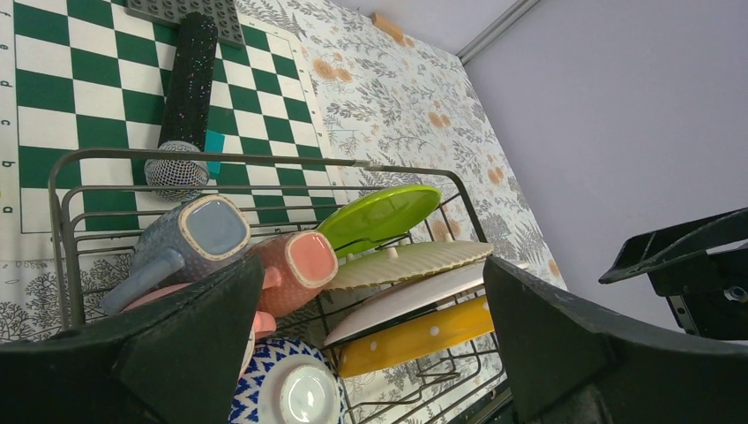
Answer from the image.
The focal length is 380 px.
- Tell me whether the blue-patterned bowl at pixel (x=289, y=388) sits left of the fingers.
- yes
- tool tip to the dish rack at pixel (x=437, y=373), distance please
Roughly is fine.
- 377 mm
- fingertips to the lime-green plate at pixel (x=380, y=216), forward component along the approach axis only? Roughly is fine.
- 153 mm
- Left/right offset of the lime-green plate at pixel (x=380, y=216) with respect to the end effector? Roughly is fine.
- 7 mm to the right
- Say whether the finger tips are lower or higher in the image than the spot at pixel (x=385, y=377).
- higher
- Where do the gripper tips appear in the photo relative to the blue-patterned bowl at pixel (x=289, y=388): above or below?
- above
